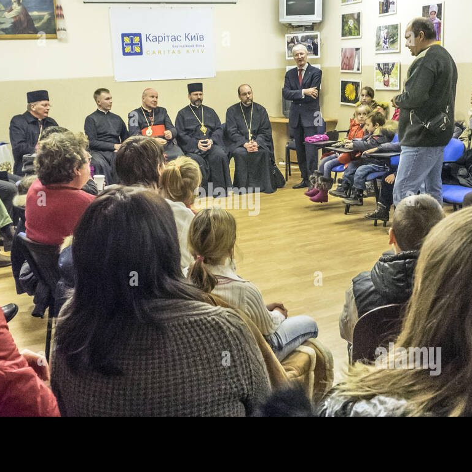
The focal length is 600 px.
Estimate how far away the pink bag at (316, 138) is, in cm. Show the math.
Opposite edges: (304, 140), (328, 136)
Actual size ≈ 30.5 cm
Size in pixels = √((328 − 304)² + (140 − 136)²) = 24 px
Depth = focal length × actual size / size in pixels = 600 × 30.5 / 24 = 762.5 cm
